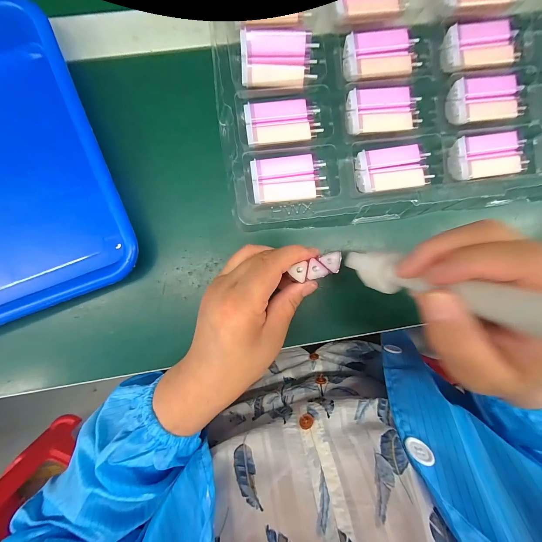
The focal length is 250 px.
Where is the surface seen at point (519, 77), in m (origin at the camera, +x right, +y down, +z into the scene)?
(0.236, -0.184, 0.240)

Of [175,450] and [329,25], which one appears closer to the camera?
[175,450]

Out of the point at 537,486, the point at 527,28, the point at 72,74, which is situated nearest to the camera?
the point at 537,486

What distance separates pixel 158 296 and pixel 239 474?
0.163 m

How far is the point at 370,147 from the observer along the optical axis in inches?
9.74

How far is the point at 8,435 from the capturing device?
1.259 meters

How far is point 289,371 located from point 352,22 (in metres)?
0.368

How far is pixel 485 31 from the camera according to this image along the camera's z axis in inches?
11.89

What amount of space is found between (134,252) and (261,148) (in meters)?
0.144

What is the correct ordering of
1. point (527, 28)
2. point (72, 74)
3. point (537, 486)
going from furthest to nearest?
point (527, 28), point (72, 74), point (537, 486)

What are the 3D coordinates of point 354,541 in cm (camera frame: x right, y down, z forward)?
(5.4, 17.3, 16.1)

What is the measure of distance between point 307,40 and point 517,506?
37.4 centimetres

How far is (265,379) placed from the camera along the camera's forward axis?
32.2cm

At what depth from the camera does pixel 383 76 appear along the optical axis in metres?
0.234

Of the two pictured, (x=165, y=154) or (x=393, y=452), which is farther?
(x=165, y=154)

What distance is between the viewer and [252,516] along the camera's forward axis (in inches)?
6.68

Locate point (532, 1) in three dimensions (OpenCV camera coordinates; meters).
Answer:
(0.248, -0.256, 0.240)

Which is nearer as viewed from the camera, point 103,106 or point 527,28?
point 103,106

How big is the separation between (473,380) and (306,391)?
165mm

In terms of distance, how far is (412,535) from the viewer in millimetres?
152

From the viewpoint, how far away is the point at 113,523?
0.665 feet

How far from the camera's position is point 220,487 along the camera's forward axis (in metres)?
0.183

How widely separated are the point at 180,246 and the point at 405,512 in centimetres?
25.8
